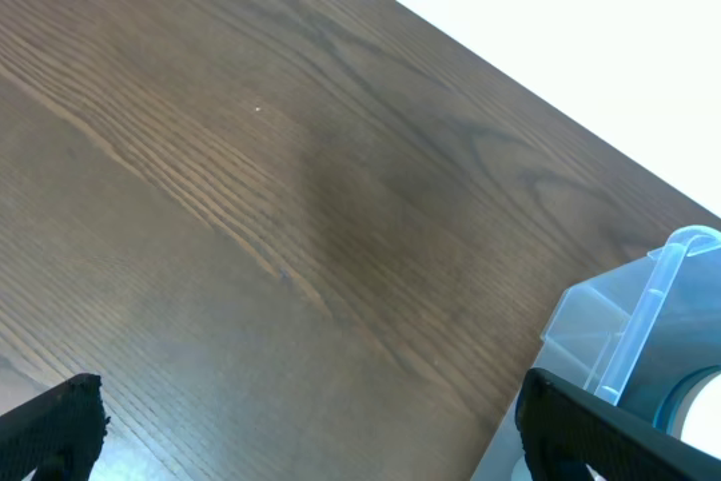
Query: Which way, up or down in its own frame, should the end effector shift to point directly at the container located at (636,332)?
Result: down
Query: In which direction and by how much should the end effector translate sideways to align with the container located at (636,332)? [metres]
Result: 0.227 m right
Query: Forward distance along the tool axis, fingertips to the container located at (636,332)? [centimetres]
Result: 16.3 cm
